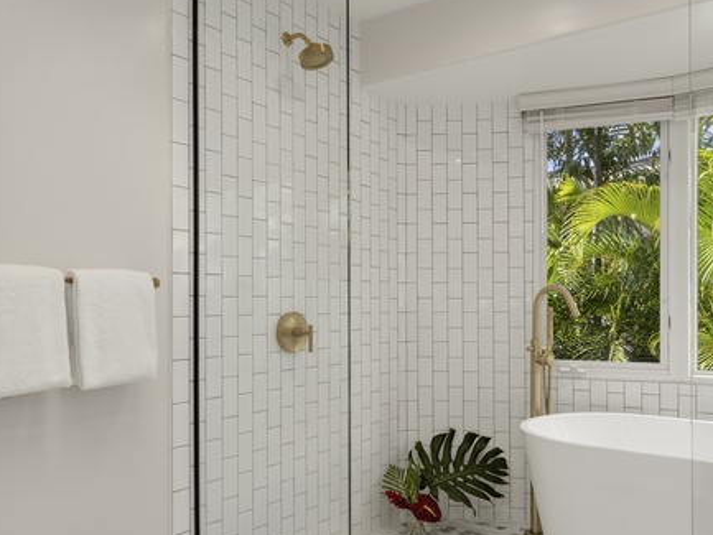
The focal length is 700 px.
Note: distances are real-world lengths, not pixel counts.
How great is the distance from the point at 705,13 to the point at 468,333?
7.75 feet

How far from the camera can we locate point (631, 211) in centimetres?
305

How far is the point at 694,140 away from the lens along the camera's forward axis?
1.62 m

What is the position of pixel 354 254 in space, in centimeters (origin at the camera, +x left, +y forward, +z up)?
(1, 350, 6)

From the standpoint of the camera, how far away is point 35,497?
2.05 m

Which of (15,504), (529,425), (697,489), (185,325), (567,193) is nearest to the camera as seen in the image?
(697,489)

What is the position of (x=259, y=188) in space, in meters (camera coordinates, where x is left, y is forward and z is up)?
(0.33, 2.40, 0.26)

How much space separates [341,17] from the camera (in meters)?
2.22

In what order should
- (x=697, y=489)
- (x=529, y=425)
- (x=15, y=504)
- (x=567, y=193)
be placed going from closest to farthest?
1. (x=697, y=489)
2. (x=15, y=504)
3. (x=529, y=425)
4. (x=567, y=193)

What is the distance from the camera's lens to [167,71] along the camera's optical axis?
8.30 ft

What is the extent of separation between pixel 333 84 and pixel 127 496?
5.03 feet

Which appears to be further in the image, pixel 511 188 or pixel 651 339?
pixel 511 188

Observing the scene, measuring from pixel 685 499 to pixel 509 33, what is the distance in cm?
193

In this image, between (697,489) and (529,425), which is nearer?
(697,489)

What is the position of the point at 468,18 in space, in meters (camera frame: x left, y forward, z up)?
(-0.49, 3.10, 1.07)

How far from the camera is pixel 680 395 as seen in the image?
2.23 m

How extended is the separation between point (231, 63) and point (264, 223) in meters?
0.60

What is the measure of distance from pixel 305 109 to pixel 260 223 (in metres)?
0.40

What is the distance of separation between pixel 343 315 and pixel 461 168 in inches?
66.7

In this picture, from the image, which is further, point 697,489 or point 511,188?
point 511,188

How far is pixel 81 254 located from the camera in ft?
7.22

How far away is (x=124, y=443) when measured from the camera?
2.31 m

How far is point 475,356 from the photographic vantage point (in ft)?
12.1
